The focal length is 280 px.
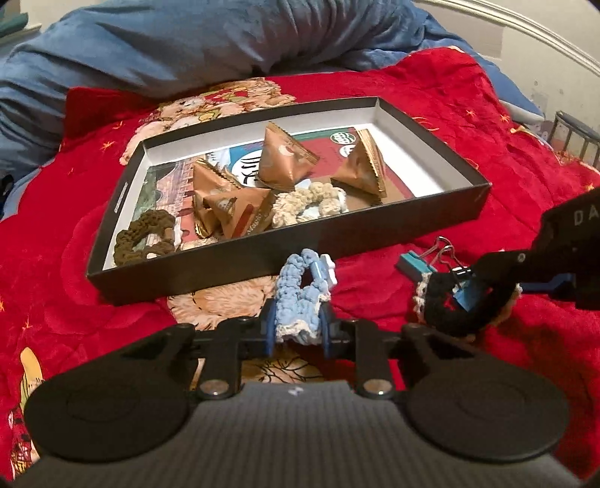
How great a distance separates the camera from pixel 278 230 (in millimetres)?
169

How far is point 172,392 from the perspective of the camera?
54 millimetres

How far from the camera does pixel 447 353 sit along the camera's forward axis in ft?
0.244

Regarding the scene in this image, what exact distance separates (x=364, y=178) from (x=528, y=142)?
36.6cm

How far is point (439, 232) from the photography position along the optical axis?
0.680 feet

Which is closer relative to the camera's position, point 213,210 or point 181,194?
point 213,210

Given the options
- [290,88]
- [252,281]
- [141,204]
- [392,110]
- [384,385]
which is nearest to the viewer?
[384,385]

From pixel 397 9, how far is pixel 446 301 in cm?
75.5

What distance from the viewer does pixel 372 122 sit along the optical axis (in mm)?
350

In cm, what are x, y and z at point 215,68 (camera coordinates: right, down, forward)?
(-17.4, -36.2, 49.6)

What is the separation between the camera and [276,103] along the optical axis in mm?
438

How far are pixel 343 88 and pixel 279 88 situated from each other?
12.8 cm

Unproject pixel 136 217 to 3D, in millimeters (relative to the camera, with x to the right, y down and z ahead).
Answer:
(-160, -22, 246)

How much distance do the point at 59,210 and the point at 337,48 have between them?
2.265 feet

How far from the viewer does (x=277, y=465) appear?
3.7 centimetres

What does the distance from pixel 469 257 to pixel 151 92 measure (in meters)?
0.629

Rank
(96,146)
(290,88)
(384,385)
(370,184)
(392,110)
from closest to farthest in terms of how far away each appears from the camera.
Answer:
(384,385) < (370,184) < (392,110) < (96,146) < (290,88)

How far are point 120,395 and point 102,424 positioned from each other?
0.035ft

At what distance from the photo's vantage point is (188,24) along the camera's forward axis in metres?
0.399

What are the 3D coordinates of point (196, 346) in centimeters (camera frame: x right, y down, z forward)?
(-3.6, 3.8, 9.0)

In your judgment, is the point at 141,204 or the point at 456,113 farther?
the point at 456,113

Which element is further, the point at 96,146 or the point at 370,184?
the point at 96,146

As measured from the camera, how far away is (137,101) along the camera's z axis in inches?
18.90
